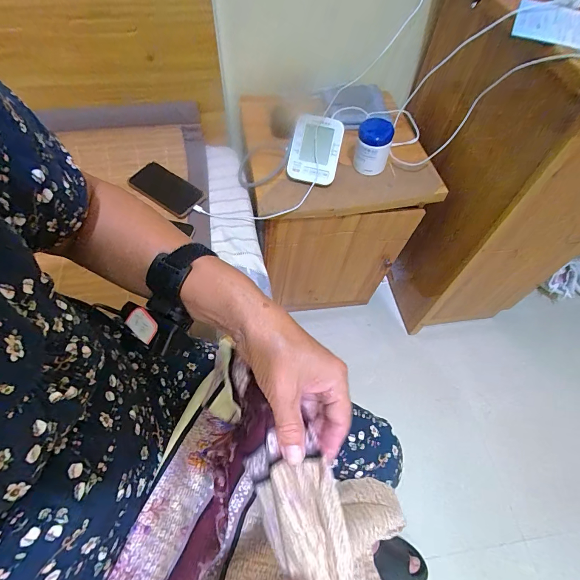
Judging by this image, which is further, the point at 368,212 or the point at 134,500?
the point at 368,212

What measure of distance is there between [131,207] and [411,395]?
3.198 ft

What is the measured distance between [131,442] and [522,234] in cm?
78.8

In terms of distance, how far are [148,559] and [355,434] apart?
236 millimetres

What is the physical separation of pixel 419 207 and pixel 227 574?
715 millimetres

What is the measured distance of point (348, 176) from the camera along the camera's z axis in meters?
0.721

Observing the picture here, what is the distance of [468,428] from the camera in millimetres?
957

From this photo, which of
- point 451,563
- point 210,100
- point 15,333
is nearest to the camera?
point 15,333

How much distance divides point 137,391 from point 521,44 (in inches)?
27.67

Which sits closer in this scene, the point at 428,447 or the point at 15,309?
the point at 15,309

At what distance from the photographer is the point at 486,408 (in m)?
0.981

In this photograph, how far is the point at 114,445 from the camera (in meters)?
0.258

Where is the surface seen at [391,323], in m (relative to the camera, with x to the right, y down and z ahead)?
(0.332, 0.110, 1.086)

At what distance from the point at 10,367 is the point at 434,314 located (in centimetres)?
101.7

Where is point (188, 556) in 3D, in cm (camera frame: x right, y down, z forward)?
(-9.4, 24.6, 30.7)

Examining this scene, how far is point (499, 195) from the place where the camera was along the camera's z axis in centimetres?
68.9

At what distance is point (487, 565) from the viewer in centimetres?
78.9

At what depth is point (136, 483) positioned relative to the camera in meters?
0.275

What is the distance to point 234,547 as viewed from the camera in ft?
1.088

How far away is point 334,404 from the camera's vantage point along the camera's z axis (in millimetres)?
272

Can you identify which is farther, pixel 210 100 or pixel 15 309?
pixel 210 100

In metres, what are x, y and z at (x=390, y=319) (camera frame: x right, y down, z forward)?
(0.329, 0.096, 1.087)

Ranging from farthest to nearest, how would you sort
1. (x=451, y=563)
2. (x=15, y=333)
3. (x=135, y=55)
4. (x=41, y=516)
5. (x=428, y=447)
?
(x=428, y=447) > (x=451, y=563) > (x=135, y=55) > (x=41, y=516) > (x=15, y=333)
